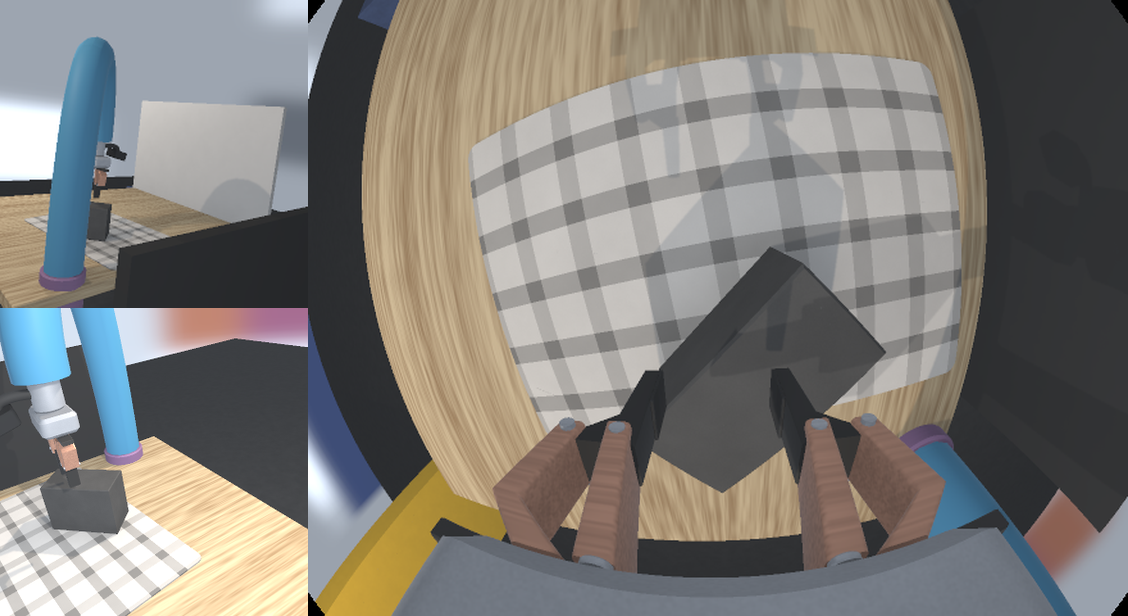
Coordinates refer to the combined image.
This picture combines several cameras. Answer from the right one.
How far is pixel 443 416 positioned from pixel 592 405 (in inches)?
9.36

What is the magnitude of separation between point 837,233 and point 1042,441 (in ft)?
1.762

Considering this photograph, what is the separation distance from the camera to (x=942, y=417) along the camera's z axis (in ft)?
0.829

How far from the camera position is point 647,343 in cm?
22.5

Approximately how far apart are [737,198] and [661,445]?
15.7 cm

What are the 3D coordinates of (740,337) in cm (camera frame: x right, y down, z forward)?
(0.9, 1.3, 13.0)

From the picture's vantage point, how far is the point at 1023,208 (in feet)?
1.069

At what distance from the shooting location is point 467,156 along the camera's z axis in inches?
7.25

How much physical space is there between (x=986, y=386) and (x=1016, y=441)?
0.138 m

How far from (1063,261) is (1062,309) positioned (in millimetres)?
73

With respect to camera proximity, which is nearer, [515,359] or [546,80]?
[546,80]

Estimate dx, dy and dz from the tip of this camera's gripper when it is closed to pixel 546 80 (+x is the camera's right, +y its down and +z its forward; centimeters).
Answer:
(-13.5, -21.0, 5.3)

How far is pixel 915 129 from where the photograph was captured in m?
0.179

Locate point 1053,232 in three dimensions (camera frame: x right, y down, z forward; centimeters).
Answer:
(52.3, -11.7, 26.9)

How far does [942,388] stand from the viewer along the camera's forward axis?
0.796 ft

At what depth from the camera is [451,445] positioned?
0.272 m

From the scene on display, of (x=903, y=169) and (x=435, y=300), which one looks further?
(x=435, y=300)

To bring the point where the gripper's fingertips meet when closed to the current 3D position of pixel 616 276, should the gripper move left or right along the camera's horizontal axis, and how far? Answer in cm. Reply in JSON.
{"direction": "left", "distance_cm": 7.1}

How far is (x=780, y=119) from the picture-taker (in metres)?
0.182

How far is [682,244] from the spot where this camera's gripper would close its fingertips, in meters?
0.118

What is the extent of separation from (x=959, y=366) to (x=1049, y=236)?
1.106 ft

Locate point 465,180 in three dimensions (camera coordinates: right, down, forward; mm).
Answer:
(-220, -111, 190)

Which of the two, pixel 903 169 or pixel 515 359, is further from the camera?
pixel 515 359

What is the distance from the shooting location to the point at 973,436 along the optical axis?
1331mm
